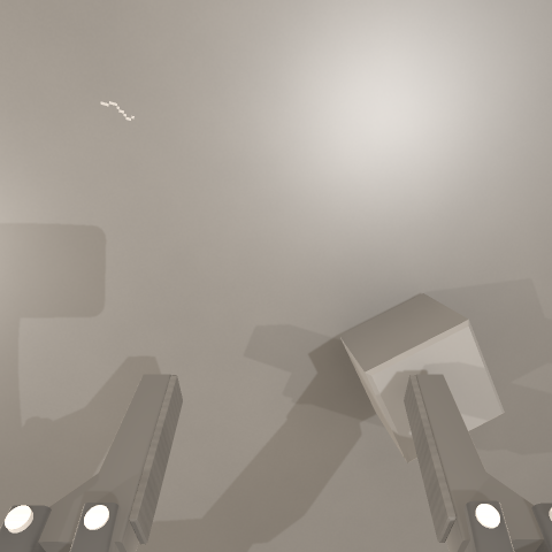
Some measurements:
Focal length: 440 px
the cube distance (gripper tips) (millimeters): 36
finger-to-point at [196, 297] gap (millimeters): 46
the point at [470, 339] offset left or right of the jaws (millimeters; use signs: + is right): +50
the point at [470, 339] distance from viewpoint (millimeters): 125
